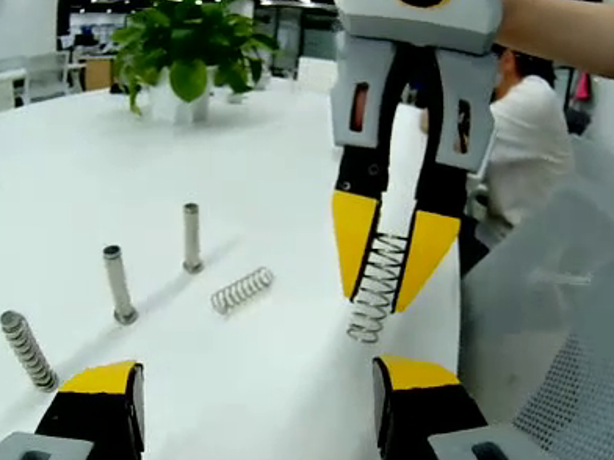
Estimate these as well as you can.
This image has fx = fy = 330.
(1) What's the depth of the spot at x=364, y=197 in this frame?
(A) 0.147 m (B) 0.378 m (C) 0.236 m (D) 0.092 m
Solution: (A) 0.147 m
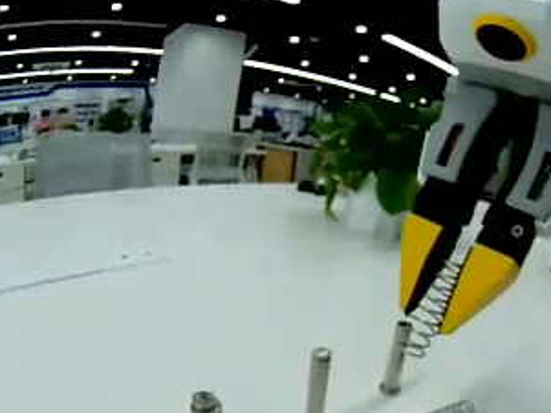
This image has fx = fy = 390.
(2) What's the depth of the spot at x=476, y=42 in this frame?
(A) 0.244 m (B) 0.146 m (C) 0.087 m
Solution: (B) 0.146 m
